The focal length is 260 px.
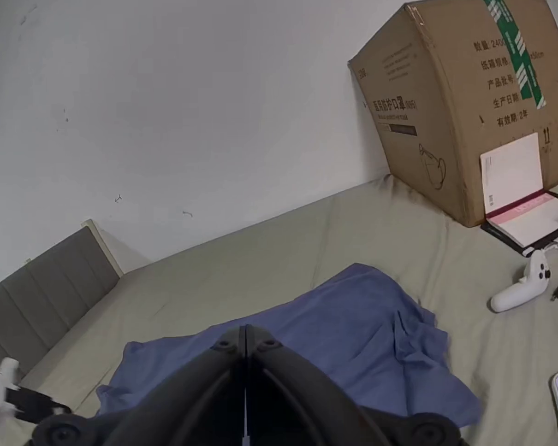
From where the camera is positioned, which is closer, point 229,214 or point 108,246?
point 229,214

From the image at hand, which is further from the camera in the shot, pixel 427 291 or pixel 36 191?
pixel 36 191

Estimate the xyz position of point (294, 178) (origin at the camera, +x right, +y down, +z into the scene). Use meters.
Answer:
(0.070, -0.188, 1.110)

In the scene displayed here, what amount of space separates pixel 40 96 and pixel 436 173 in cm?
191.9

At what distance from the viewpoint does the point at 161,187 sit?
114.8 centimetres

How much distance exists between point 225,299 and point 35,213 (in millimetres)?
1616

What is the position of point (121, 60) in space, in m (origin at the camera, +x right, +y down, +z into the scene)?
(-0.715, -0.780, 0.920)

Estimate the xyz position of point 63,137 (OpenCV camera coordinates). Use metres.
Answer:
(-1.173, -0.480, 1.057)

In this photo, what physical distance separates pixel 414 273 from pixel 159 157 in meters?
1.104

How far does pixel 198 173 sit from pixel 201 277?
0.497m

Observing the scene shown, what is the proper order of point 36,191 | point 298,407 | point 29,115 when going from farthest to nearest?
point 36,191 > point 29,115 > point 298,407

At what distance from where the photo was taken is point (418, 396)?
25.5 centimetres

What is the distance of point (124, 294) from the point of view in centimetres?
98.9

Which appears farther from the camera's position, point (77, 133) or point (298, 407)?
point (77, 133)

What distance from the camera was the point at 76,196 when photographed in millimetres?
1183

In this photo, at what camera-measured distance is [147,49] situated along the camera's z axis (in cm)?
90.8

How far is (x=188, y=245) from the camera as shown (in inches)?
49.37

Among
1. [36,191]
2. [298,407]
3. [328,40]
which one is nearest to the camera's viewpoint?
[298,407]

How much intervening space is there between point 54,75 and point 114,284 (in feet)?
4.152

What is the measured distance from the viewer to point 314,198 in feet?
3.730

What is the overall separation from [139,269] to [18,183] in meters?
1.144

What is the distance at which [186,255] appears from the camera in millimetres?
1148

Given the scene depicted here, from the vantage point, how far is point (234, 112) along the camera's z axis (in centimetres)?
101.8
